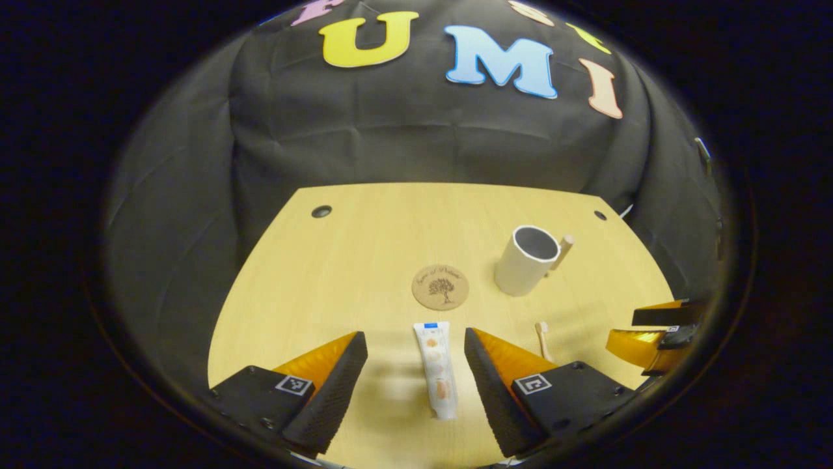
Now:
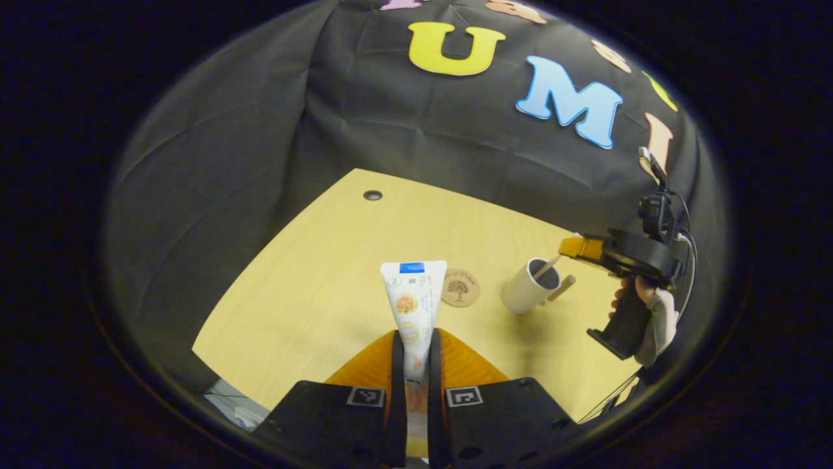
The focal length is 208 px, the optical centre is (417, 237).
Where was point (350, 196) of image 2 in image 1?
[298, 219]
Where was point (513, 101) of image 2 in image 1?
[443, 74]
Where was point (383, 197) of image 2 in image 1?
[333, 210]
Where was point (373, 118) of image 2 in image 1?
[302, 131]
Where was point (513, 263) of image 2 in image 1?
[496, 240]
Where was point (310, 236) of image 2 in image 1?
[267, 272]
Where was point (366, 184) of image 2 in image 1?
[312, 201]
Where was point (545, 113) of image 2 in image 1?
[479, 78]
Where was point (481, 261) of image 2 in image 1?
[460, 248]
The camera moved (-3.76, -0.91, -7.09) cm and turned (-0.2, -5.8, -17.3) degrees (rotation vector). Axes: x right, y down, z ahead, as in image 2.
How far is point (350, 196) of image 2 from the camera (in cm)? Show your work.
Same point in image 1: (298, 219)
Lens distortion: too large to triangulate
Estimated depth ~ 63.6 cm
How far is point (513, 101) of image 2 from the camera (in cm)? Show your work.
Same point in image 1: (443, 74)
Lens distortion: too large to triangulate
Estimated depth ~ 53.8 cm
